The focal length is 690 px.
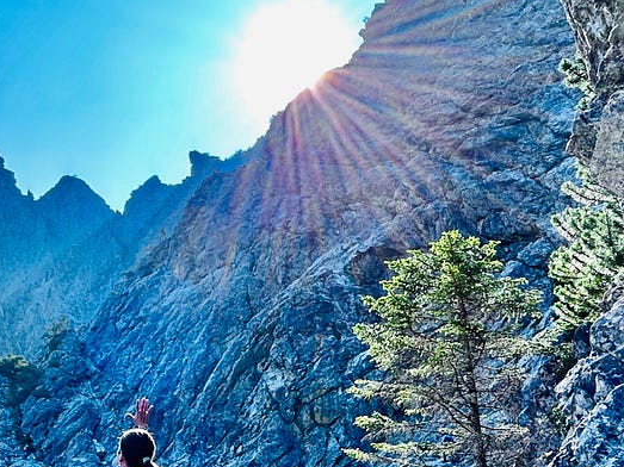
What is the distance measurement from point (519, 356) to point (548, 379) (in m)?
3.49

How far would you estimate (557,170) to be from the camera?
63.1 metres

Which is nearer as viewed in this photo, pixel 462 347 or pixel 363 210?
pixel 462 347

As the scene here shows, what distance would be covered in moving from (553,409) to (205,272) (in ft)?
205

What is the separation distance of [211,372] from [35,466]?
1848cm

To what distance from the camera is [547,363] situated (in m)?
21.4

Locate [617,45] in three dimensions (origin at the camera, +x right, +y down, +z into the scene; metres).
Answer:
(7.10, -4.70, 19.73)

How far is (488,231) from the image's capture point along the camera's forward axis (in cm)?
6046

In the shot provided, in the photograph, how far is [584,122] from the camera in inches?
825

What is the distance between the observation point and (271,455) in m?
48.8

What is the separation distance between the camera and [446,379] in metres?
20.5

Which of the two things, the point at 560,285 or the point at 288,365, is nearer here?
the point at 560,285

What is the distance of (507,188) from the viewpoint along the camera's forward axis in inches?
2524

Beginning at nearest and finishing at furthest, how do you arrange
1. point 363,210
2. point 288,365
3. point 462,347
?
point 462,347, point 288,365, point 363,210

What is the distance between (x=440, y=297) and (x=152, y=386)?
51596 mm

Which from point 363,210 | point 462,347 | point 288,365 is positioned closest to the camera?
point 462,347

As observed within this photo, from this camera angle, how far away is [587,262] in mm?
21472

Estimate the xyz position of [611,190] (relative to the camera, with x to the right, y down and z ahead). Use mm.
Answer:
(7069, -1129, 20112)

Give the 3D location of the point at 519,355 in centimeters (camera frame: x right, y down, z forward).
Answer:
(560, 357, 2276)

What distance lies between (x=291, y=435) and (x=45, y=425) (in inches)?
1187

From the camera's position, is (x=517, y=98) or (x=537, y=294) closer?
(x=537, y=294)

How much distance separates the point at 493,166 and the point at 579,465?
57.5 meters

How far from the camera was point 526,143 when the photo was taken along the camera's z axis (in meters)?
69.1
